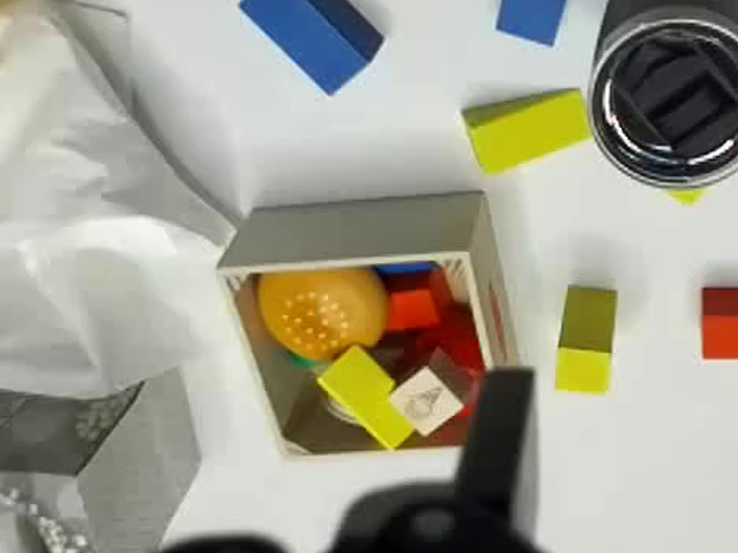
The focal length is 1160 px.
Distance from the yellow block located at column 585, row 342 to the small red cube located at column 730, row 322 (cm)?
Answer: Approximately 8.0 cm.
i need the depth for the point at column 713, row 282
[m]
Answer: Close to 0.628 m.
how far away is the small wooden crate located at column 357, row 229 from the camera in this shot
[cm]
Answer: Its depth is about 62.1 cm.
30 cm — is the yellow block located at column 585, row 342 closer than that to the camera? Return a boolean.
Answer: false
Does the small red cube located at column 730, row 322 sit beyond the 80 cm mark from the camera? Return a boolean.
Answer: false
